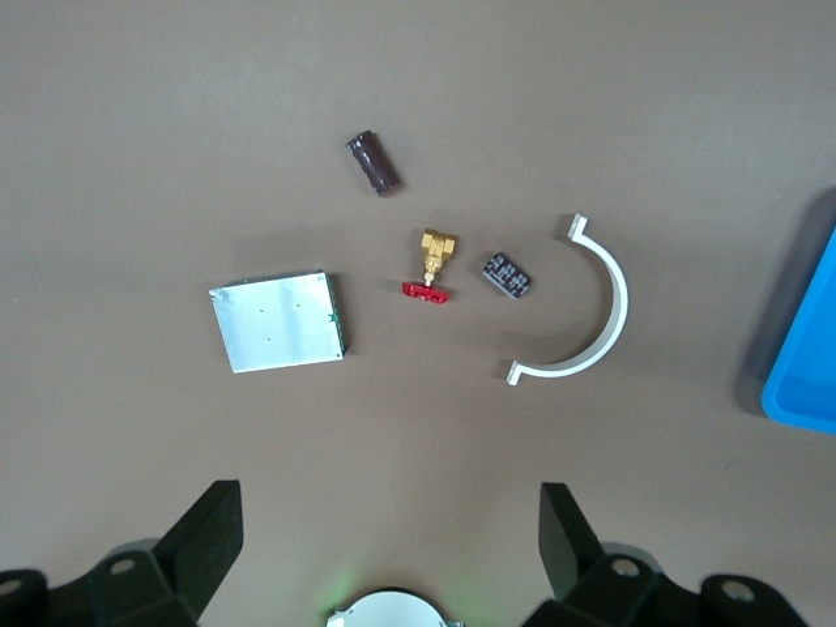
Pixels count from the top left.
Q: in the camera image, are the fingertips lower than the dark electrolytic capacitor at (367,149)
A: yes
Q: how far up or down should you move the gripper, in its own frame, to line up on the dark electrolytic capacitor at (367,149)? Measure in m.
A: up by 0.201 m
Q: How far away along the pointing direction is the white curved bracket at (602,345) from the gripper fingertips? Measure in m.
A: about 0.390 m
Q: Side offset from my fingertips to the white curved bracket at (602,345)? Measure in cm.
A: right by 20.7 cm
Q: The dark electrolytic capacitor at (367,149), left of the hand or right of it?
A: left
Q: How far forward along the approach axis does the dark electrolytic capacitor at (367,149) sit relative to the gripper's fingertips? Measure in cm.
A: about 36.1 cm
